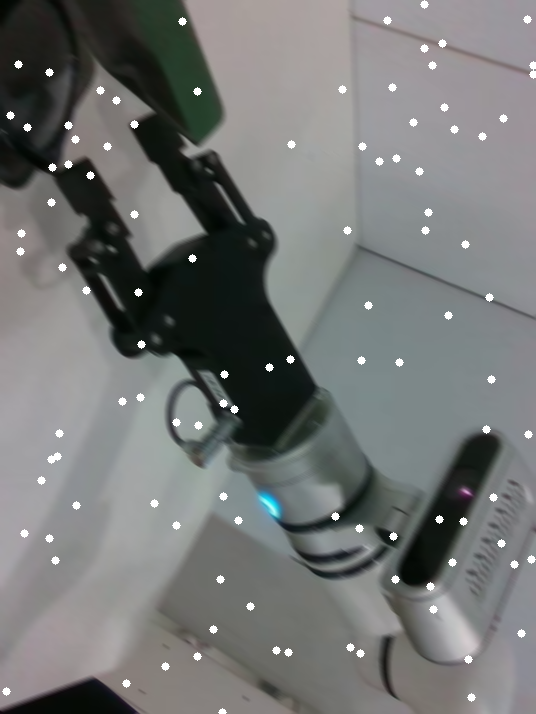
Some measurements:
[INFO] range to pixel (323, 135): 599mm
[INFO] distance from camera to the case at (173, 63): 232mm
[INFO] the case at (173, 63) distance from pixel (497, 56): 342mm
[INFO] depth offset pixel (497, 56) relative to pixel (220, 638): -1367mm
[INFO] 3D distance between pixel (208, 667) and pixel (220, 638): 80mm
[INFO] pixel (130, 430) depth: 514mm
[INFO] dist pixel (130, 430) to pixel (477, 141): 376mm
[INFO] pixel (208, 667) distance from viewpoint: 1803mm
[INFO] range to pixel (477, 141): 583mm
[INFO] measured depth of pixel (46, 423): 402mm
